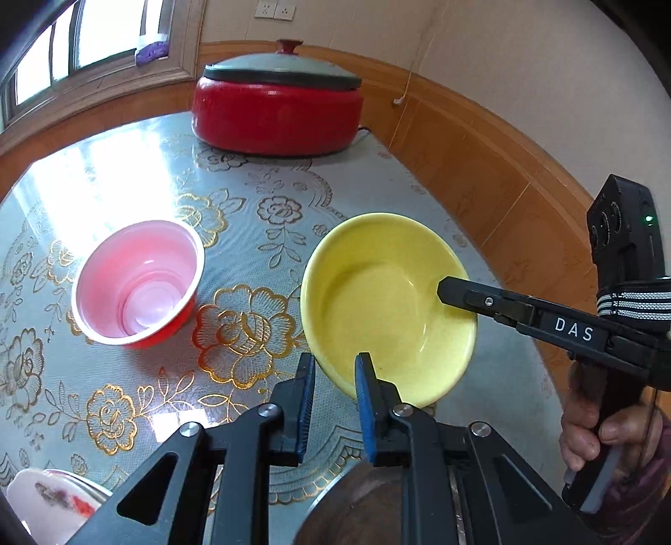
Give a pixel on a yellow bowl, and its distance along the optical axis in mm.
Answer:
(388, 306), 169 mm

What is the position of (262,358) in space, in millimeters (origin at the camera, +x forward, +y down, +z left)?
(192, 52, 55)

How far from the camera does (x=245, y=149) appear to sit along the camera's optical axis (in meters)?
0.339

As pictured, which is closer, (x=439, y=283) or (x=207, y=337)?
(x=439, y=283)

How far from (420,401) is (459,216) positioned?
117.4cm

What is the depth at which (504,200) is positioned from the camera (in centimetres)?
83.2

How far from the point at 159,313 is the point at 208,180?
0.692 ft

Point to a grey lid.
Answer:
[279, 64]

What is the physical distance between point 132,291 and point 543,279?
44.32 inches

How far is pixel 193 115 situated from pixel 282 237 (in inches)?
11.95

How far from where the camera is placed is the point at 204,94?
279 mm

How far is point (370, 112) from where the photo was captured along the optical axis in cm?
117.5

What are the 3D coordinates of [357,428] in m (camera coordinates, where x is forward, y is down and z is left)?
(0.176, 0.104, -0.019)

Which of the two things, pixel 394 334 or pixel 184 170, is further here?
pixel 184 170

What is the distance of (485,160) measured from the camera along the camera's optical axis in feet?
2.818

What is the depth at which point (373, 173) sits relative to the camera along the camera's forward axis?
0.408 meters

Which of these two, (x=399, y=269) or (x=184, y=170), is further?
(x=184, y=170)

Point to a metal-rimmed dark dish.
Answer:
(352, 503)

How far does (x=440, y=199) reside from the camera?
45.73 inches

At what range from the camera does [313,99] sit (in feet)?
0.988
